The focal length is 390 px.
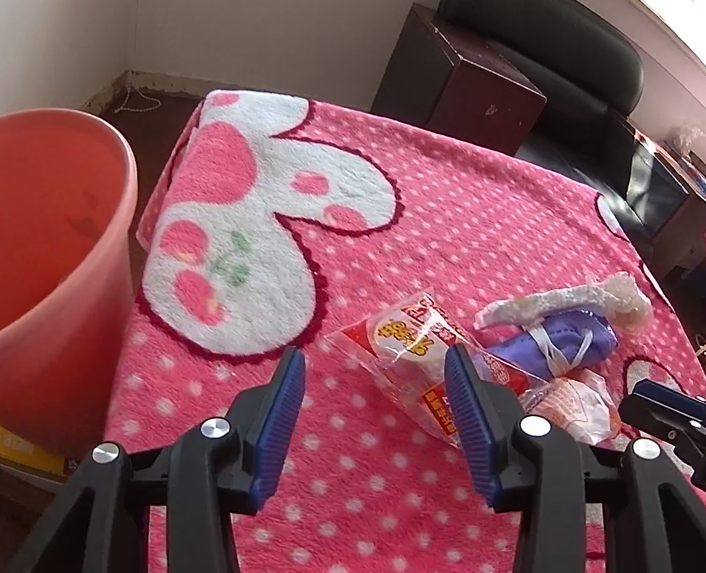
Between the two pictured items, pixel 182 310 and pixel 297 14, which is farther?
pixel 297 14

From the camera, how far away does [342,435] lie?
177mm

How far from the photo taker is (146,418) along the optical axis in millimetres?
142

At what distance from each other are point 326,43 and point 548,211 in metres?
1.085

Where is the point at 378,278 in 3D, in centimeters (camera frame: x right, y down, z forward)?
(1.7, -0.5, 25.3)

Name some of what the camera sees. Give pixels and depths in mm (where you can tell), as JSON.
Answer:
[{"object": "red-and-clear snack wrapper", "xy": [418, 346]}, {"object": "orange-and-white plastic wrapper", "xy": [575, 407], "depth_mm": 173}, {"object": "rolled purple face mask", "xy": [556, 344], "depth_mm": 207}]

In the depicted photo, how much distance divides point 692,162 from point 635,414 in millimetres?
2012

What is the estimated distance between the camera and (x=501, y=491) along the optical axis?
0.063 m

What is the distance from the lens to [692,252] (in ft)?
4.646

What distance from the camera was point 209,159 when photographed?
0.844 feet

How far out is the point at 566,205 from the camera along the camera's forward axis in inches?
16.03

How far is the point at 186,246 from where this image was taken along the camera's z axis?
21.0cm

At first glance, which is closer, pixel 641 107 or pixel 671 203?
pixel 671 203

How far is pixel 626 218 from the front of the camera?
0.827 metres

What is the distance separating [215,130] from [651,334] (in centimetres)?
45.7

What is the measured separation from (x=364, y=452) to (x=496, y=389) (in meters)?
0.101

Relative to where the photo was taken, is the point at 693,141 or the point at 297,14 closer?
the point at 297,14

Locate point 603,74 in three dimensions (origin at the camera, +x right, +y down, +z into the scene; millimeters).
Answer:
(829, -698, 937)
